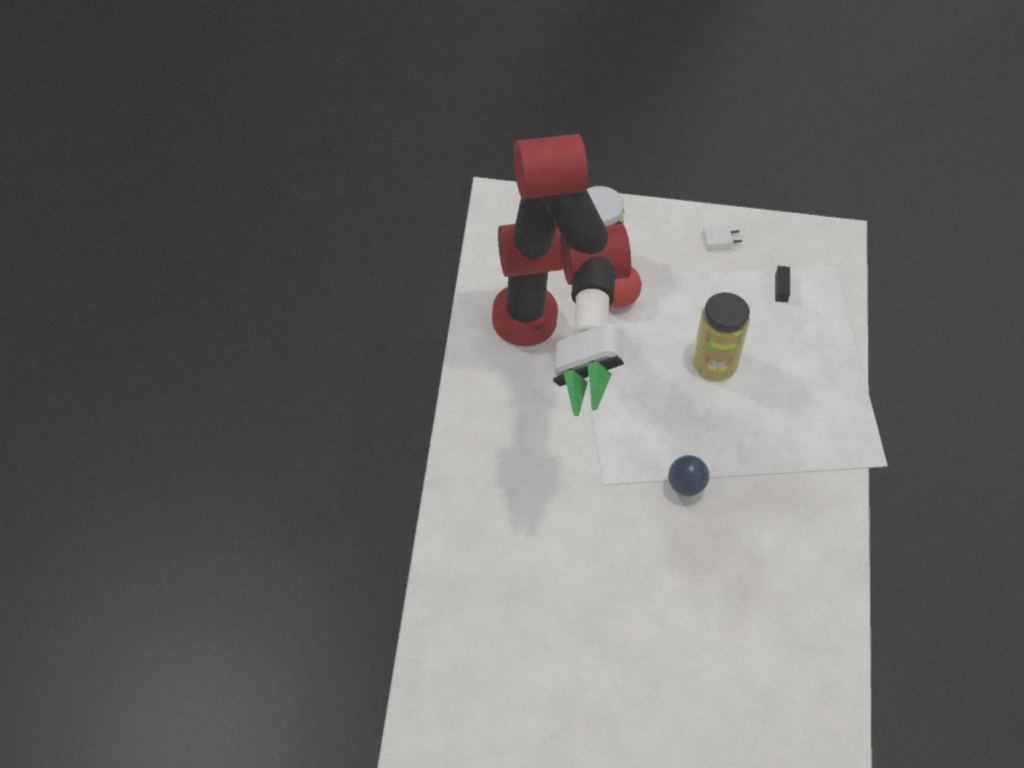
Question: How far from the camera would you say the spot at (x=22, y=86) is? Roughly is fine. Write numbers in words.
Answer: Three hundred sixty-six centimetres

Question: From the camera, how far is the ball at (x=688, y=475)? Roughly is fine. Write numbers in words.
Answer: Two hundred thirty-five centimetres

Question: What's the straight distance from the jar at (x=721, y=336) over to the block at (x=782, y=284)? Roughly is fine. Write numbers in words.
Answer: Twenty-two centimetres

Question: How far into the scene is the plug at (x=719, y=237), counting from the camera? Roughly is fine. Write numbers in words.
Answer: Two hundred sixty-four centimetres

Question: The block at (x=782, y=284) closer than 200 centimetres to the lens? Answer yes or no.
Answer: No

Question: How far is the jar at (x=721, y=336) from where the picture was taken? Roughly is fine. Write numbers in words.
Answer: Two hundred forty-two centimetres

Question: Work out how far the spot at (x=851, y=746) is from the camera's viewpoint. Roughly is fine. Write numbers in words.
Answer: Two hundred twenty centimetres

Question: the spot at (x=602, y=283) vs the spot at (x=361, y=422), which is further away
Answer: The spot at (x=361, y=422)

